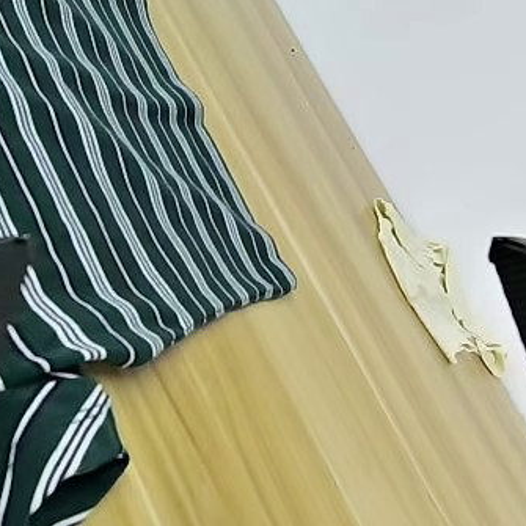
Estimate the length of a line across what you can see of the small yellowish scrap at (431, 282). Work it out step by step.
Actual size ≈ 23.2 cm
Edges: (385, 199), (471, 354)
Size in pixels = √((471 - 385)² + (354 - 199)²) = 177 px
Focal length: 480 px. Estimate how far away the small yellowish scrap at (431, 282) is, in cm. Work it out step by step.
Depth = focal length · actual size / size in pixels = 480 · 23.2 / 177 = 62.9 cm
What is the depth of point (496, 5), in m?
0.646
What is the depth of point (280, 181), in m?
0.461
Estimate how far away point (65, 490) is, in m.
0.154
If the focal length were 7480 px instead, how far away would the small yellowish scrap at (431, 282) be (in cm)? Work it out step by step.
Depth = focal length · actual size / size in pixels = 7480 · 23.2 / 177 = 980.4 cm
